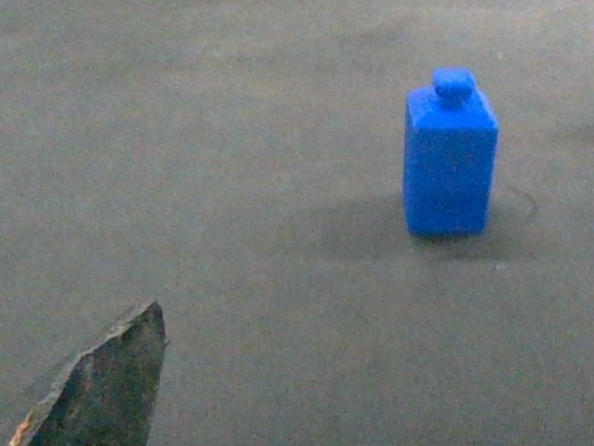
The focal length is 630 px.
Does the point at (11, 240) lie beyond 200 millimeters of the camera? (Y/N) Y
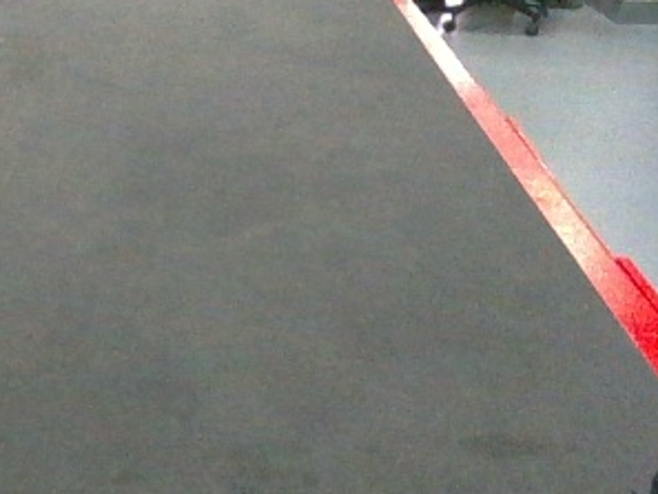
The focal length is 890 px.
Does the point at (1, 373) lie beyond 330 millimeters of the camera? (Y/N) Y
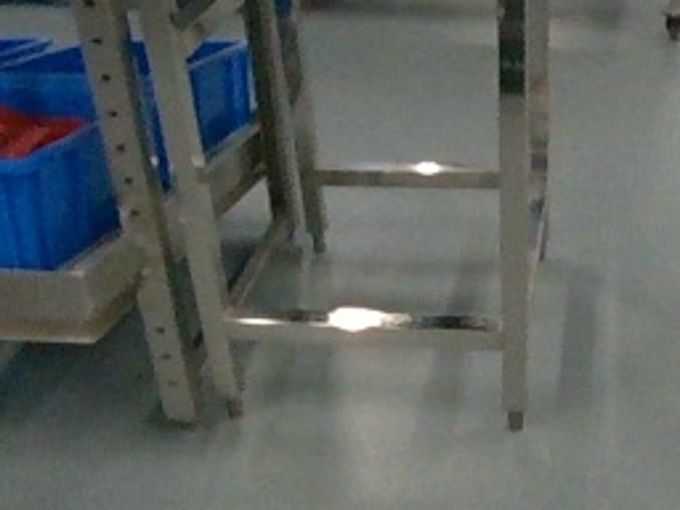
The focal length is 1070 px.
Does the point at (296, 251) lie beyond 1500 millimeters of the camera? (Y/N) Y
